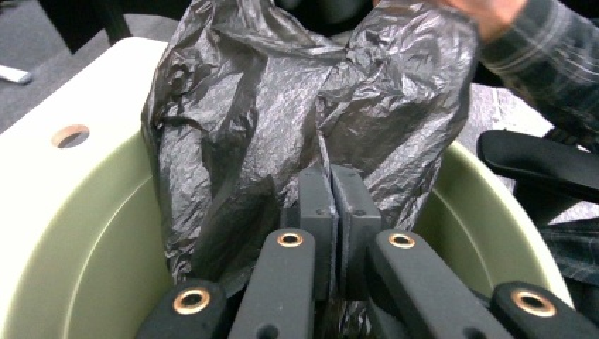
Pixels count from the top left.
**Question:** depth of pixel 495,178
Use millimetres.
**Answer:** It's roughly 154 millimetres from the lens.

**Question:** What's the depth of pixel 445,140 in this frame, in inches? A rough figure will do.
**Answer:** Estimated at 5 inches.

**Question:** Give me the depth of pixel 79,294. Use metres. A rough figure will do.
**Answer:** Somewhere near 0.14 metres.

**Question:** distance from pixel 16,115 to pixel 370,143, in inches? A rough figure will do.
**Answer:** Straight line: 71 inches.

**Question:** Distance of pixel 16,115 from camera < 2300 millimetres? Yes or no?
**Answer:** yes

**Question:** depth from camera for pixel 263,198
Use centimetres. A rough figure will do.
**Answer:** Estimated at 12 centimetres.

